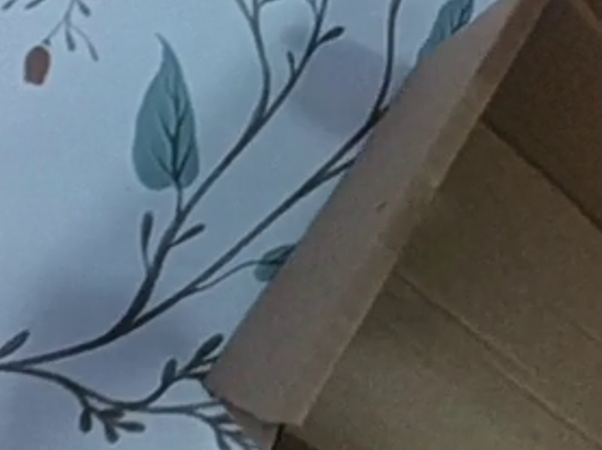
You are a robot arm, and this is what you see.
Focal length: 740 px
[request] Would pixel column 577, row 161 be more than 39 cm from the camera in this shot? Reply YES or NO.
[reply] NO
[request] Tell me how far it is between pixel column 40, row 314 and pixel column 341, row 89. Reply in plain English.
[reply] Just about 8.3 cm.
[request] pixel column 585, row 122 further than 6 cm from cam
Reply YES or NO.
[reply] YES
